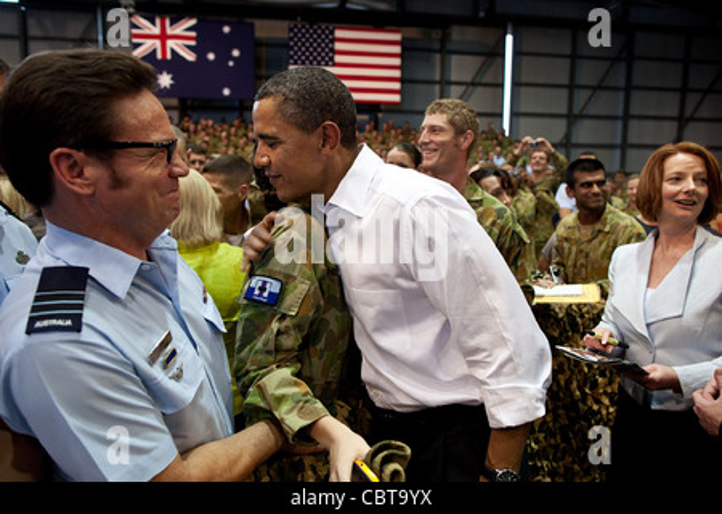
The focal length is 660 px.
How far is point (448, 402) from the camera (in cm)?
148.4
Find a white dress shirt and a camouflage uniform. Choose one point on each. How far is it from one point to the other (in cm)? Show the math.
White dress shirt: pixel (434, 297), depth ≈ 141.7 cm
Camouflage uniform: pixel (292, 341), depth ≈ 140.9 cm
Gap across the image ≈ 31.6 cm
Depth gap = 141.7 − 140.9 = 0.8 cm
Distance = √(gap across the image² + depth gap²) = √(31.6² + 0.8²) = 31.6 cm
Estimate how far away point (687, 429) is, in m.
2.047
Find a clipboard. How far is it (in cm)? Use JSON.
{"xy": [602, 360], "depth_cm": 190.6}
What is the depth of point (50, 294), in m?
1.105
